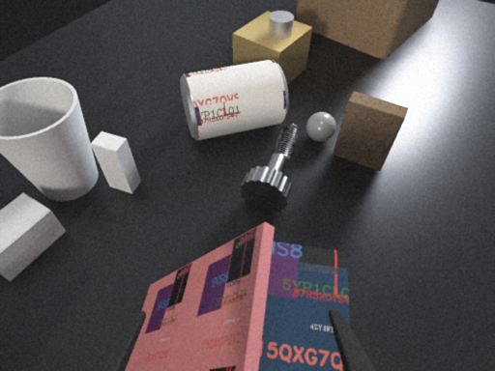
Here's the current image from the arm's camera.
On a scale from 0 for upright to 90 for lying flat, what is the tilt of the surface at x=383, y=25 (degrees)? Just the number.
0
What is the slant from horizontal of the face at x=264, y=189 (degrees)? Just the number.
90
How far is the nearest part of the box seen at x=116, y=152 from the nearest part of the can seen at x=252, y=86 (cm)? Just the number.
7.1
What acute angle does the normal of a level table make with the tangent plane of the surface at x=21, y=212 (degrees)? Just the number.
90
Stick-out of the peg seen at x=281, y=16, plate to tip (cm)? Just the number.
2.2
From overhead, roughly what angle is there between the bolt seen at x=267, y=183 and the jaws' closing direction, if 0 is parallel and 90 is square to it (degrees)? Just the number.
70
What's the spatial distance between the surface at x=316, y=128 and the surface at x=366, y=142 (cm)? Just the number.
5.7
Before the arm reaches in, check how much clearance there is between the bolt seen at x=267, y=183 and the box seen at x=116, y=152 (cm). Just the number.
10.9
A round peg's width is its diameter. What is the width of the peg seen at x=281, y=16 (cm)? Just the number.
3.1
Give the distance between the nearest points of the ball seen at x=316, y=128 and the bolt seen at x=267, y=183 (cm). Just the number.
1.6
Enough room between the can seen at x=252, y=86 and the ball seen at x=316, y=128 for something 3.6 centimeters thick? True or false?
False.
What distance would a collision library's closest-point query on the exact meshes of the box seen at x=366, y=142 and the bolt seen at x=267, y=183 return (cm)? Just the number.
4.1
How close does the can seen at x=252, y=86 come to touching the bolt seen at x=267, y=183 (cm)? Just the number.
1.2
